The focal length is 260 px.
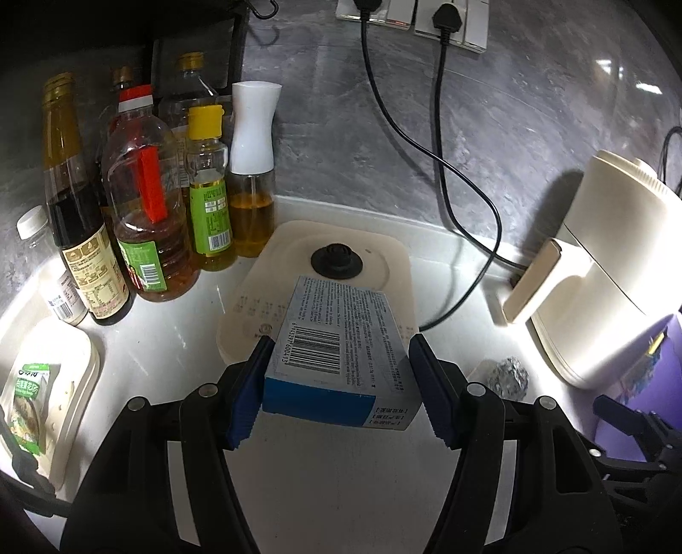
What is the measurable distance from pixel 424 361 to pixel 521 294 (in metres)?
0.232

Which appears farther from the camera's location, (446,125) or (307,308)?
(446,125)

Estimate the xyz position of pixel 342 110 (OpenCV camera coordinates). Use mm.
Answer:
(2, -197, 272)

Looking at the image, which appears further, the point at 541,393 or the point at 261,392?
the point at 541,393

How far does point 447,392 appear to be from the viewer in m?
0.073

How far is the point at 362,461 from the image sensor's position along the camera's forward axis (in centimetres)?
15.5

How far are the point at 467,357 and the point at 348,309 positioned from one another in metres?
0.174

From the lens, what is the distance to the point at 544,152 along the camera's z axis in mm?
252

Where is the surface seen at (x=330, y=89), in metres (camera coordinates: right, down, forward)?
(-0.011, -0.219, 0.256)

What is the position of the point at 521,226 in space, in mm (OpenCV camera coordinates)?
(278, -74, 328)

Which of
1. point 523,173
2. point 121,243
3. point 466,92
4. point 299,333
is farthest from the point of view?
point 523,173

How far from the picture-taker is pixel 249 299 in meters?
0.228

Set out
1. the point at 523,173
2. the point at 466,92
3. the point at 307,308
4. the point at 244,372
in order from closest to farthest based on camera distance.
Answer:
the point at 244,372 < the point at 307,308 < the point at 466,92 < the point at 523,173

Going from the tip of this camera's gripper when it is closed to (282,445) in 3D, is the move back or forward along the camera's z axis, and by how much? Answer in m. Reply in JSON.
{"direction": "forward", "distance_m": 0.027}

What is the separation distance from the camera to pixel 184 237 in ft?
0.775

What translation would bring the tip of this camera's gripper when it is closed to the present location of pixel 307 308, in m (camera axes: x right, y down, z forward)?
(-0.017, -0.017, 0.008)

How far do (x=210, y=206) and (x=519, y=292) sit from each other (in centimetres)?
35.4

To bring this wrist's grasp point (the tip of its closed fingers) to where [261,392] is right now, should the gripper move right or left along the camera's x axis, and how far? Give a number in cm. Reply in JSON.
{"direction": "left", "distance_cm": 3.0}

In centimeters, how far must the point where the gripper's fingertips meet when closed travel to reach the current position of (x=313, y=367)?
3.4

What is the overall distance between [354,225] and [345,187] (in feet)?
0.174

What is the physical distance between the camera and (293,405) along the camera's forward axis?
9.1cm

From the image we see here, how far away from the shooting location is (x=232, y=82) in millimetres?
240

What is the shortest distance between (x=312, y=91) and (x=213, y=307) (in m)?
0.273

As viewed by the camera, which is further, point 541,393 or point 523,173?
point 523,173

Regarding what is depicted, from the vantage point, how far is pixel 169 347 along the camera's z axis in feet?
0.657

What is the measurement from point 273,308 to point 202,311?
0.279 feet

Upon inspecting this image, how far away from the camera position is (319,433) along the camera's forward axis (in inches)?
6.66
